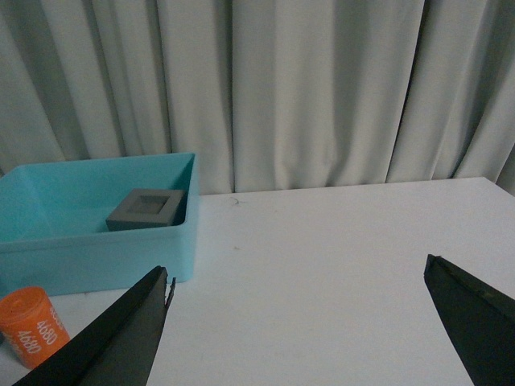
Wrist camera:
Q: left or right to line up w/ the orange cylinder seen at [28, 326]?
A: left
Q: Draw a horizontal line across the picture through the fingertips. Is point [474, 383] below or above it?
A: below
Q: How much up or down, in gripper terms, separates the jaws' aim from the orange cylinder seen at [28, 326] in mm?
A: down 198 millimetres
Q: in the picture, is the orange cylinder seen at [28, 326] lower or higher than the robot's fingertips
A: lower
